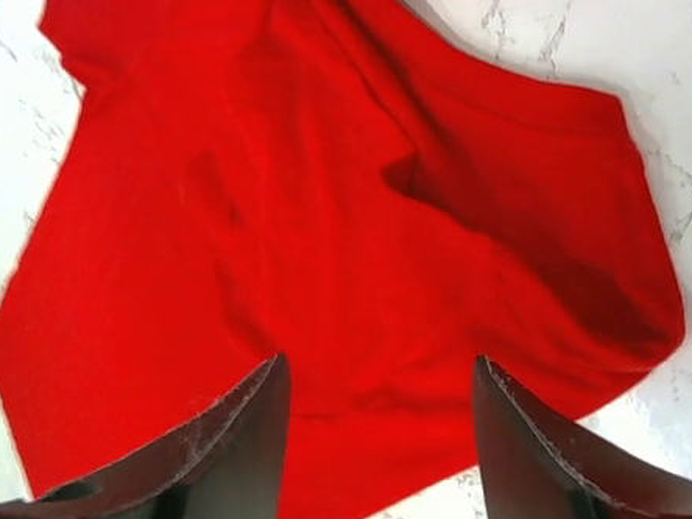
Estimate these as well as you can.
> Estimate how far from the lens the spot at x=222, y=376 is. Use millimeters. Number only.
377
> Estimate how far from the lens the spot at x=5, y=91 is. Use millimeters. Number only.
632
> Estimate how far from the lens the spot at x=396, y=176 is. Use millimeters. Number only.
265
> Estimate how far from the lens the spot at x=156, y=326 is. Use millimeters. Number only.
430
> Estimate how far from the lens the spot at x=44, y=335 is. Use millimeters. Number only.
572
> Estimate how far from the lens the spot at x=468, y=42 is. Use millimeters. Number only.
257
